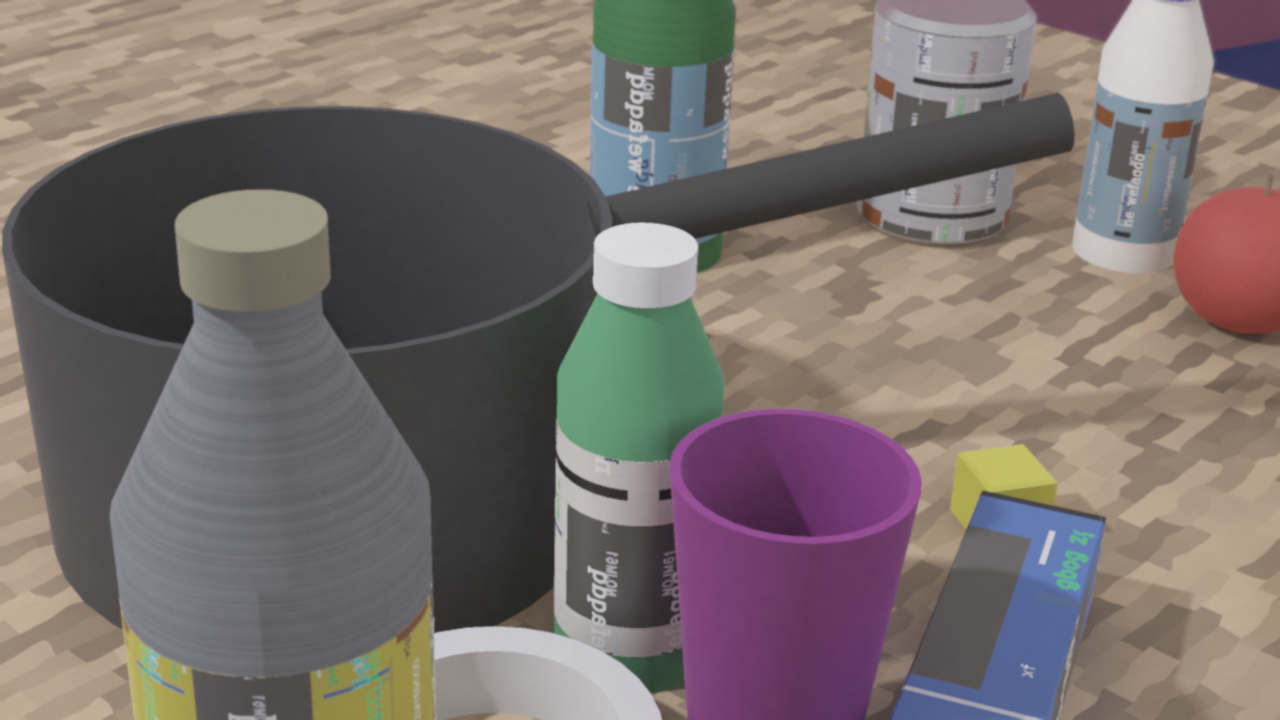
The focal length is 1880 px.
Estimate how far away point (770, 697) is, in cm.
51.9
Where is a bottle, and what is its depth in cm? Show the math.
Position in the image: (625, 449)
Endpoints: (623, 665), (651, 224)
Apparent size = √((651 - 623)² + (665 - 224)²) = 442 px
Actual size ≈ 14.0 cm
Depth = focal length × actual size / apparent size = 1880 × 14.0 / 442 = 59.5 cm
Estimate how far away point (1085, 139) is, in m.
1.02
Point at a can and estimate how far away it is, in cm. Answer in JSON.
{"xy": [938, 82], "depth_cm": 85.2}
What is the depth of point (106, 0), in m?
1.18
